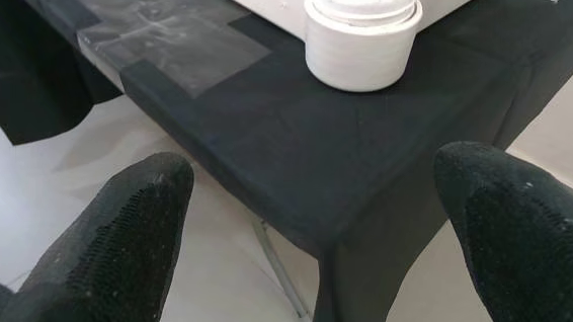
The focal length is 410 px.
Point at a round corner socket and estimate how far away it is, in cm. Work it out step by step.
Position in the image: (354, 59)
Endpoints: (305, 43), (411, 47)
Apparent span = √((411 - 305)² + (47 - 43)²) = 106 px
Actual span ≈ 5.5 cm
Distance = focal length · actual span / apparent span = 410 · 5.5 / 106 = 21.3 cm
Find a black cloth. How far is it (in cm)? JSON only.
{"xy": [325, 161], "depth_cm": 18.3}
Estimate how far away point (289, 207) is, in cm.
16.9
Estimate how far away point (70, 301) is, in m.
0.057
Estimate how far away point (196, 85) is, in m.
0.222
